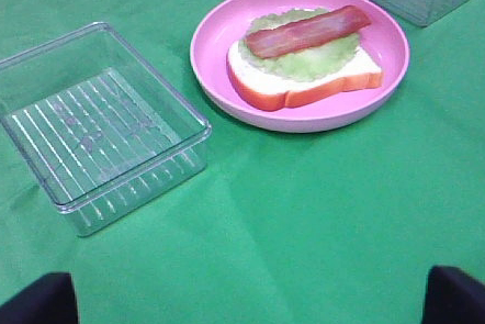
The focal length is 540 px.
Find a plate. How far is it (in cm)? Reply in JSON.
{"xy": [226, 23], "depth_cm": 57.5}
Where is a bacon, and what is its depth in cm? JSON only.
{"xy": [312, 32], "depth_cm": 54.1}
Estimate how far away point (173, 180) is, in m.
0.450
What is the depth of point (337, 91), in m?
0.514
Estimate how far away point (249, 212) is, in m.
0.436
